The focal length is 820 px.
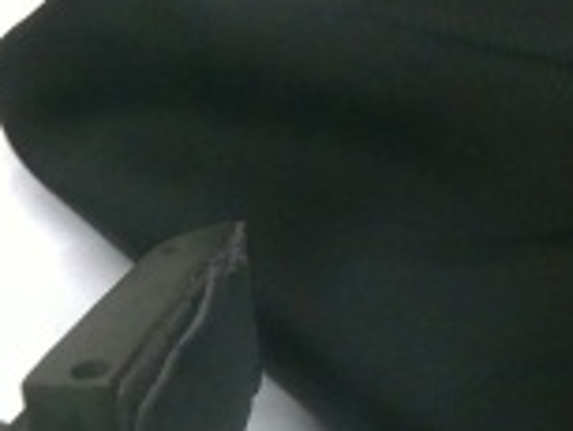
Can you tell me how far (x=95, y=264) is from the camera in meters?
0.124

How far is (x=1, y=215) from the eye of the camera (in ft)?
0.447

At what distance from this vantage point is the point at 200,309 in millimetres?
82

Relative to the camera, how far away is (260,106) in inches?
5.92

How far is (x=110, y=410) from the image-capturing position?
67 mm

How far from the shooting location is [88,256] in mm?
126

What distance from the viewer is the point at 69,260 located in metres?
0.125
